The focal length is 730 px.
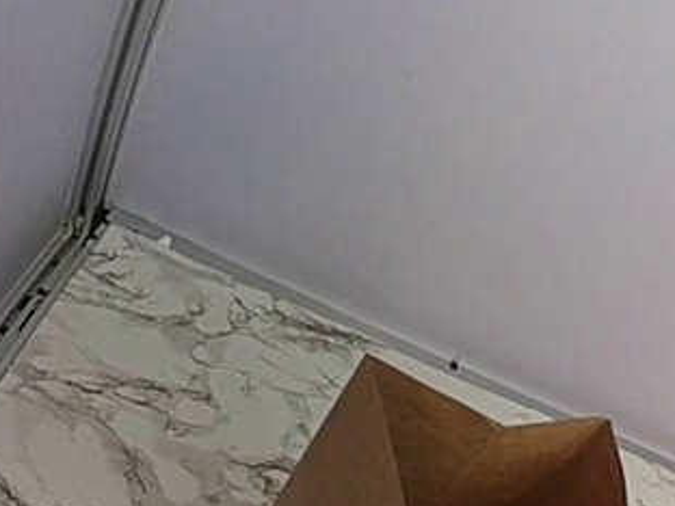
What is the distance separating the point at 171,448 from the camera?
562 mm

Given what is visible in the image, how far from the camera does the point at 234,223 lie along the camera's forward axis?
0.76 m

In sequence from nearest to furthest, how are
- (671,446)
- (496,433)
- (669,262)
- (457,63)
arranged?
(496,433) < (457,63) < (669,262) < (671,446)

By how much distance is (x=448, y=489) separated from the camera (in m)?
0.30

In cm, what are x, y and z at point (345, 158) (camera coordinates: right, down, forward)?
(0.7, -8.9, 69.1)

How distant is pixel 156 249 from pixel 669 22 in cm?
53.0

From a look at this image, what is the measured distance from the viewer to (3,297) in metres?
0.64

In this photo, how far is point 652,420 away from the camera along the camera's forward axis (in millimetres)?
804

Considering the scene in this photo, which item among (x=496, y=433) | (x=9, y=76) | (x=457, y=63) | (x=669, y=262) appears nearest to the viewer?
(x=496, y=433)

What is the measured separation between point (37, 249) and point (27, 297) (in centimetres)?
6.4

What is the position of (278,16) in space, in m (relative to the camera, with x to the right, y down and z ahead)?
(-0.054, -0.209, 0.624)

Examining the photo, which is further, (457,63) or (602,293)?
(602,293)

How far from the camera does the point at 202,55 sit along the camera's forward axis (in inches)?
25.86

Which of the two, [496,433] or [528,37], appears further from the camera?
[528,37]

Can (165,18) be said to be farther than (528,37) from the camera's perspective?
Yes

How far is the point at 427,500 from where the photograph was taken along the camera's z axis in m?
0.30

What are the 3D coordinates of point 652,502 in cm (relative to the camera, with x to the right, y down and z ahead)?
(35.4, 28.1, 73.9)

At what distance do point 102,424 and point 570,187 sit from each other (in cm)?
46.5

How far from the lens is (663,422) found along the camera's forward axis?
804 millimetres

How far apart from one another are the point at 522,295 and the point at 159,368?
0.37 metres

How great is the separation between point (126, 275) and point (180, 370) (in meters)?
0.12

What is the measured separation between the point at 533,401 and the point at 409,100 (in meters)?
0.38

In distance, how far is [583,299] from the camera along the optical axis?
729mm
